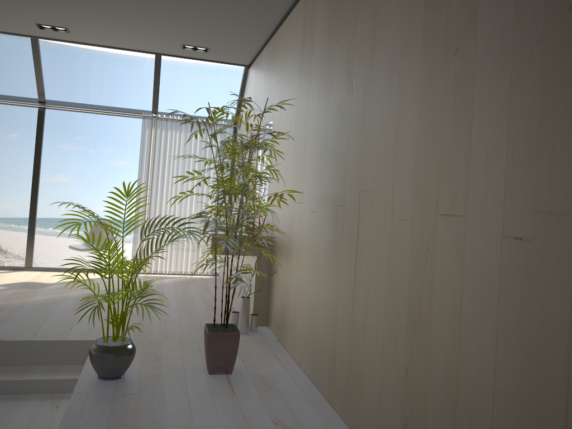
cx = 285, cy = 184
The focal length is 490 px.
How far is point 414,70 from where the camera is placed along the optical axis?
2.07 m

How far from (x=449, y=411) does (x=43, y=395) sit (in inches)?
105

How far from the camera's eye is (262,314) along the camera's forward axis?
425 cm

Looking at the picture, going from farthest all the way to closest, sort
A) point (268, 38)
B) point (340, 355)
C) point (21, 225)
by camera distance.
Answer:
point (21, 225), point (268, 38), point (340, 355)

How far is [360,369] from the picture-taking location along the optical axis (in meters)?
2.36

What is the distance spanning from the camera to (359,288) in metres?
2.45

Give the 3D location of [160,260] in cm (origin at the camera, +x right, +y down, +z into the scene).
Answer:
(-165, 99, 649)

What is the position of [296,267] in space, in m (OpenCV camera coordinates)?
(0.08, 0.59, 3.53)

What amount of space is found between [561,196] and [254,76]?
482cm

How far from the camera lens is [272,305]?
4.15 m

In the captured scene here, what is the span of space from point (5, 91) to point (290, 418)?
609 inches

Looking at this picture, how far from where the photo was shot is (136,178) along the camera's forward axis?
16.4 meters

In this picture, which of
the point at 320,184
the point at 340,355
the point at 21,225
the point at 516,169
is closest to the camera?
the point at 516,169

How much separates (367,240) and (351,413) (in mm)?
853

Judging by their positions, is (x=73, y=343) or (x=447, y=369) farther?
(x=73, y=343)

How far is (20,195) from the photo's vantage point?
15.1 metres

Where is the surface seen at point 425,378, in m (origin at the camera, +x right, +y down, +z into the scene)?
(0.51, 0.71, 1.81)

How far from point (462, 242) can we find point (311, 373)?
1752 mm

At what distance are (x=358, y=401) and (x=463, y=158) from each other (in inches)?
52.6

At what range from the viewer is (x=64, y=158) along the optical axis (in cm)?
1567

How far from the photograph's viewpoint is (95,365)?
2779 mm

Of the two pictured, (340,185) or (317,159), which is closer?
(340,185)

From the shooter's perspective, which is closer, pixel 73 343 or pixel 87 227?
pixel 73 343
